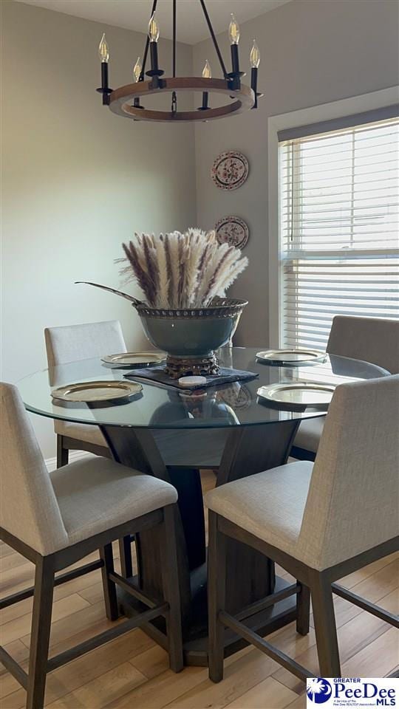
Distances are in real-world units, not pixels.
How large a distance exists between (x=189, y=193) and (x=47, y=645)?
123 inches

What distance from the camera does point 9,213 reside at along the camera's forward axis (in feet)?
10.7

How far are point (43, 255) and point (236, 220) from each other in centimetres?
123

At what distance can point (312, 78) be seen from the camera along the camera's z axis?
3.24 m

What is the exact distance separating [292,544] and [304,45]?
9.13 feet

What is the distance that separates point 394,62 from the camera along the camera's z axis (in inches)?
113

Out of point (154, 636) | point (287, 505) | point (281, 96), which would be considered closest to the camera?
point (287, 505)

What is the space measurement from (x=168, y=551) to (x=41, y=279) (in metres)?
2.05

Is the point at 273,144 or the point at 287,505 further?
the point at 273,144

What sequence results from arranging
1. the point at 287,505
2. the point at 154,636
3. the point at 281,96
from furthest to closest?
the point at 281,96 > the point at 154,636 > the point at 287,505

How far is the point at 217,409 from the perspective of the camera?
1.77 meters

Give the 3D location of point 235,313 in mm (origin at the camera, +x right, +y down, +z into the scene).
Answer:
(126, -145, 2102)

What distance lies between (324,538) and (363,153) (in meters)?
2.25

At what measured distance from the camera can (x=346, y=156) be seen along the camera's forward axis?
3166mm

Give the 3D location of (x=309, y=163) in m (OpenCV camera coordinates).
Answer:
(0.62, -1.08, 3.37)

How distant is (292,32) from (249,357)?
195 centimetres

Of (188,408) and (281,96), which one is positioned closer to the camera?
(188,408)

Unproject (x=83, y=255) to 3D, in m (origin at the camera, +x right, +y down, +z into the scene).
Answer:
(-0.70, -0.60, 3.61)

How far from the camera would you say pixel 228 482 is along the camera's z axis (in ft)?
6.39

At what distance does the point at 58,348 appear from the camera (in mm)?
2824

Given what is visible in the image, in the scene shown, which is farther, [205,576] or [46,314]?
[46,314]

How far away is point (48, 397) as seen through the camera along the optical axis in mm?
1965

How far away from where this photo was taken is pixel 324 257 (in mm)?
3393
